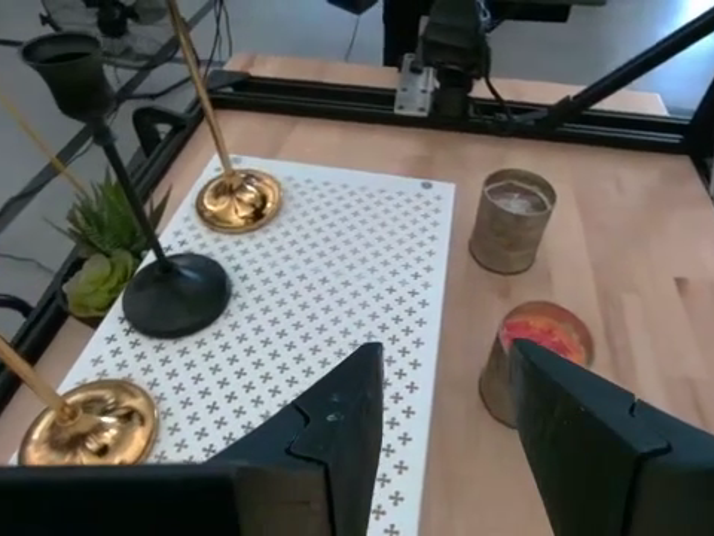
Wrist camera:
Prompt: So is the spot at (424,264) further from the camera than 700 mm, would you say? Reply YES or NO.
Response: NO

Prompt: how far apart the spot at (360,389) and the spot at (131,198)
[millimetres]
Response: It's about 232 mm.

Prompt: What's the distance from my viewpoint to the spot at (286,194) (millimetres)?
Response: Roughly 406 mm.

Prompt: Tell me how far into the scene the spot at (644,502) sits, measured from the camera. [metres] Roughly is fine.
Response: It's roughly 0.05 m from the lens.

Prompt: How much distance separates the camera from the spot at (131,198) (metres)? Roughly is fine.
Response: It's roughly 0.27 m from the lens.

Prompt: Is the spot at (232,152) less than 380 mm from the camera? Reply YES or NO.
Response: NO

